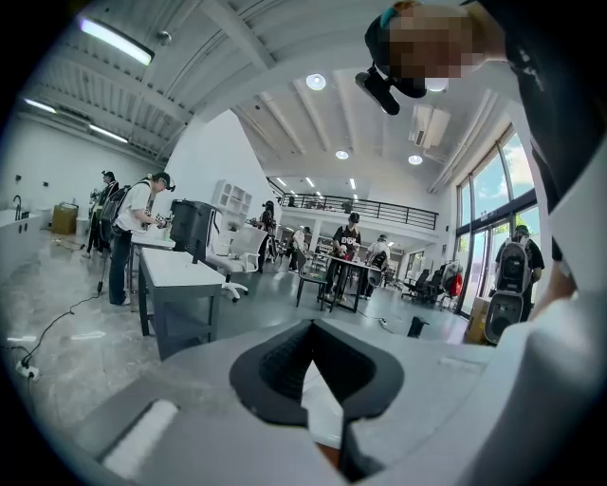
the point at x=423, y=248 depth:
5.09 m.
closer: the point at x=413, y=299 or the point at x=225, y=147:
The point at x=225, y=147.
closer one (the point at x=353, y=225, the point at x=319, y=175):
The point at x=353, y=225.
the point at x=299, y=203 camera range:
6.83 m.
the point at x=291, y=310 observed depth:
1.62 m.
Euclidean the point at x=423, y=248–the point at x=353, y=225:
4.93 m.
